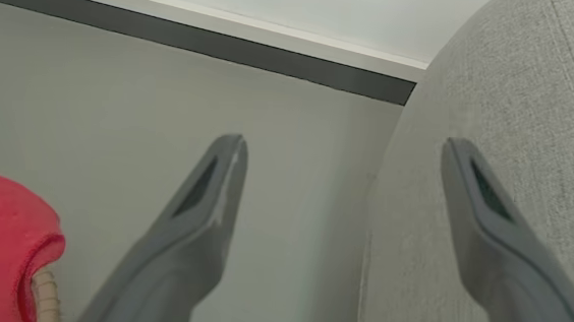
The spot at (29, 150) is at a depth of 51.8 centimetres.
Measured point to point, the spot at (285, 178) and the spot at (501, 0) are 32.2 centimetres apart.
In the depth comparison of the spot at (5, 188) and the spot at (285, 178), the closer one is the spot at (5, 188).
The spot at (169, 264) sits 8.2 centimetres from the camera.
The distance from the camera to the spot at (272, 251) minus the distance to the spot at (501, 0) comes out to 21.9 centimetres.
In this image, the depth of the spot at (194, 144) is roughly 55.3 centimetres.
